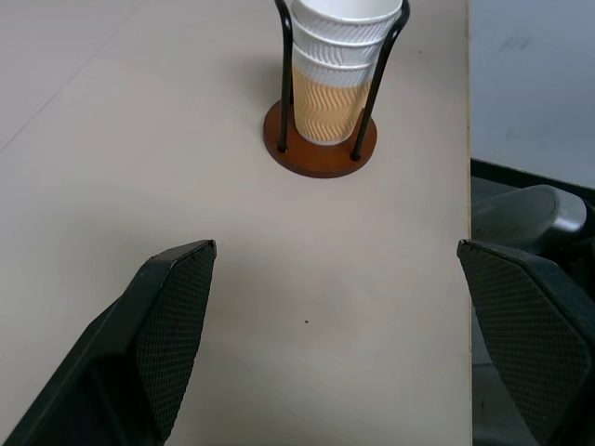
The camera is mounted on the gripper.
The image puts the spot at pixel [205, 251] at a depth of 3.7 inches.
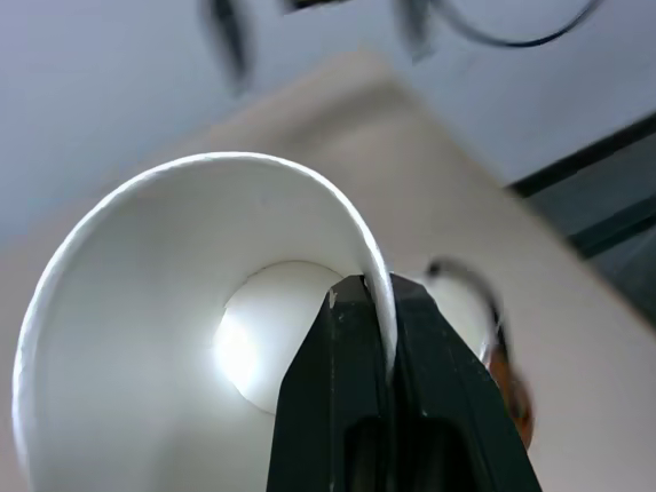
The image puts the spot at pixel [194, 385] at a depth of 5.0 inches.
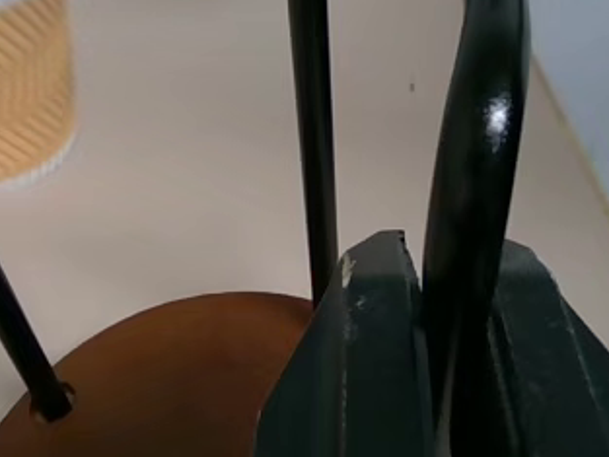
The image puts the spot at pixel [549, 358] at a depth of 2.7 inches.
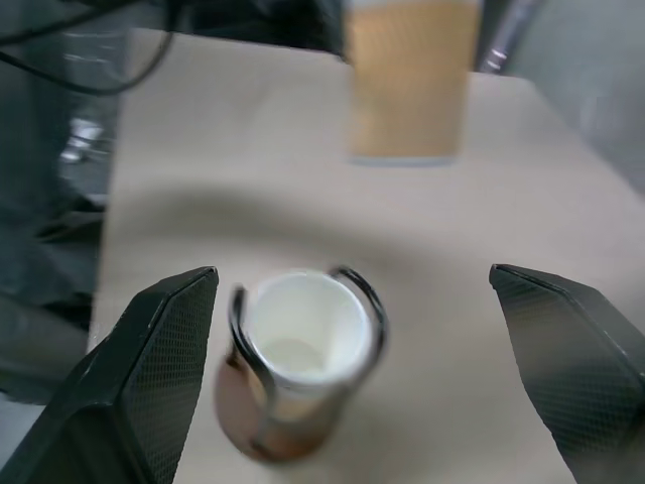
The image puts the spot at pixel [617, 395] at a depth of 2.4 inches.
